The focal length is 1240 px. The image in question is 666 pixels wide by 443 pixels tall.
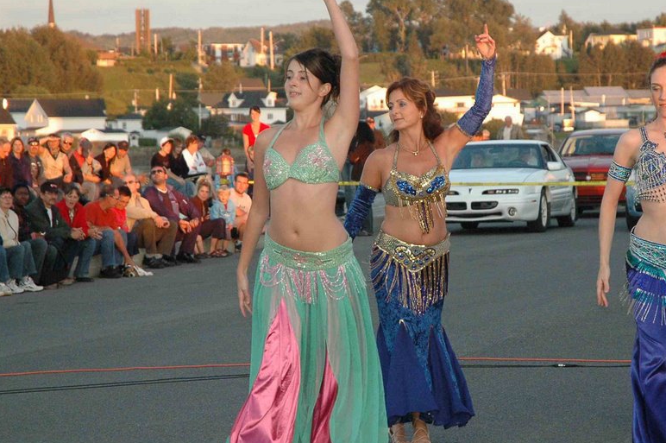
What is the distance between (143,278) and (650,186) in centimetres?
1109

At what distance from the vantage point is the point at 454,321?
11.2 metres

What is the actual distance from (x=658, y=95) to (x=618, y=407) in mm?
2317

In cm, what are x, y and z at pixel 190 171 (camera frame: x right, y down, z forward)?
(-248, -87, 2174)

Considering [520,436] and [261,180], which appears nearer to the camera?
[261,180]

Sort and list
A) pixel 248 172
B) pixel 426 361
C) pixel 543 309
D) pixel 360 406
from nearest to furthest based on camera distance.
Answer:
pixel 360 406
pixel 426 361
pixel 543 309
pixel 248 172

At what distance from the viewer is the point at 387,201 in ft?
22.8

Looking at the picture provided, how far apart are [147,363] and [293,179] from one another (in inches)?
165

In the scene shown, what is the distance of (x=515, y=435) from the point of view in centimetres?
687

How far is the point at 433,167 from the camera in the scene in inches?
272

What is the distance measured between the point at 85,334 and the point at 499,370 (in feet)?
13.5

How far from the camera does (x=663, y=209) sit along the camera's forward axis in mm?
5962

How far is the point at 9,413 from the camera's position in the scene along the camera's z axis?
7.74 m

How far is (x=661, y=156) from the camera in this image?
19.6ft

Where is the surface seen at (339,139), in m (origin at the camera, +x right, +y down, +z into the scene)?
(0.03, -0.37, 5.62)

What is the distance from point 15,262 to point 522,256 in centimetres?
706

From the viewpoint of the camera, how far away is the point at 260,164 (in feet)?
18.8

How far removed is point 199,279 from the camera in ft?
52.2

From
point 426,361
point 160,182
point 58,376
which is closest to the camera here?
point 426,361

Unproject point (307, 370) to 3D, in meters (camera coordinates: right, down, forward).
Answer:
(-0.12, 0.67, 5.62)

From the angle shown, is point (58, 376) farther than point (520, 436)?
Yes

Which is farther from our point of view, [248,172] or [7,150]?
[248,172]

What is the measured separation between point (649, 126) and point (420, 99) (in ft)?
4.45
